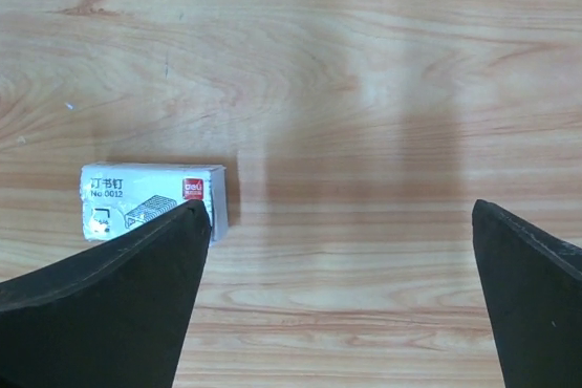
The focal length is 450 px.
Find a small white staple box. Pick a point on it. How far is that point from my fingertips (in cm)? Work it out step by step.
Where the fingertips would meet: pixel (322, 215), depth ≈ 14.9 cm
Small white staple box: pixel (130, 192), depth ≈ 17.8 cm
Forward = object depth − fingertip depth = 17.8 − 14.9 = 2.9 cm
Right of the fingertips ≈ -7.8 cm
Down from the fingertips ≈ -0.6 cm
Distance = √(forward² + right² + down²) = √(2.9² + (-7.8)² + (-0.6)²) = 8.3 cm
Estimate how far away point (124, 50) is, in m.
0.187
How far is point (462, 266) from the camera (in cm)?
20.0
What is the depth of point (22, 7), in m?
0.185
